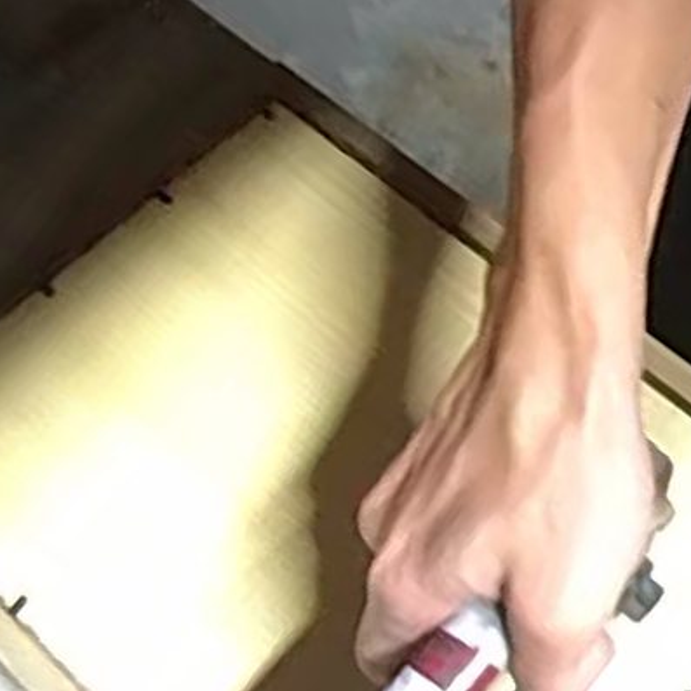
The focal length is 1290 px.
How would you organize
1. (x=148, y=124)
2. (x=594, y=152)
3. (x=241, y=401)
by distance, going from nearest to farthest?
(x=594, y=152) → (x=241, y=401) → (x=148, y=124)

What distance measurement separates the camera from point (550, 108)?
316 mm

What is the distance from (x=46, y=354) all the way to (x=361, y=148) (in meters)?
0.16

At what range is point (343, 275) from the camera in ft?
1.77

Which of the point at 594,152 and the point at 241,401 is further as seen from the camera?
the point at 241,401

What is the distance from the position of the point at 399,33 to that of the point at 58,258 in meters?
1.16

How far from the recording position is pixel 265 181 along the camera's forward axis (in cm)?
56.4

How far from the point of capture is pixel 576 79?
315 millimetres

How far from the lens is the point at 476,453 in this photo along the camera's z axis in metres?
0.32

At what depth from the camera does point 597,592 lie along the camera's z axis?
302 millimetres

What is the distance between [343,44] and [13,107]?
3.566 feet

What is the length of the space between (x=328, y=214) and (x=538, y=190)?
242 mm

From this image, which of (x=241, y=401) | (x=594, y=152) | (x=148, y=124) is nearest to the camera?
(x=594, y=152)

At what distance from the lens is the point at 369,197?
0.55 m

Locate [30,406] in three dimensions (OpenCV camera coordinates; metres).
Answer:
(-0.125, 0.024, 0.524)

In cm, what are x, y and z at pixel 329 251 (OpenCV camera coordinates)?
(-0.6, -4.0, 54.3)

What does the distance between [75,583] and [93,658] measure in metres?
0.03

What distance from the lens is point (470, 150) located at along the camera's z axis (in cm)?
154.8

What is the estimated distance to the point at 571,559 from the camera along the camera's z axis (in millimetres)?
302

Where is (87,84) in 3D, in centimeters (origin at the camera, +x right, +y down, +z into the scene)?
(-12.0, -12.2, 61.4)

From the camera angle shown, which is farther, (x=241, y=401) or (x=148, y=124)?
(x=148, y=124)

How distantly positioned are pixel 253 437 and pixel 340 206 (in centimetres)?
10.9
